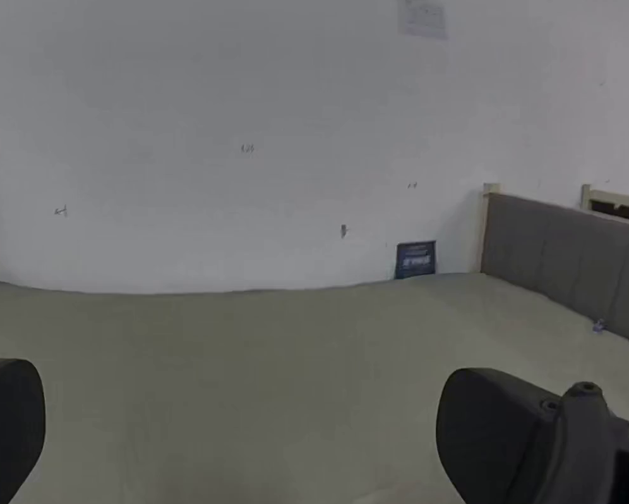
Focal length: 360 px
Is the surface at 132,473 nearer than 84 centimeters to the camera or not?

yes

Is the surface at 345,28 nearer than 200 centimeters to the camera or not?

yes

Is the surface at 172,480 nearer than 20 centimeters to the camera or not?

no

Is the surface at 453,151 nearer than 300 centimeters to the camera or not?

yes

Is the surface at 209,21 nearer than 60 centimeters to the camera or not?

no

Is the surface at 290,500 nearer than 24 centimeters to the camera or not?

no

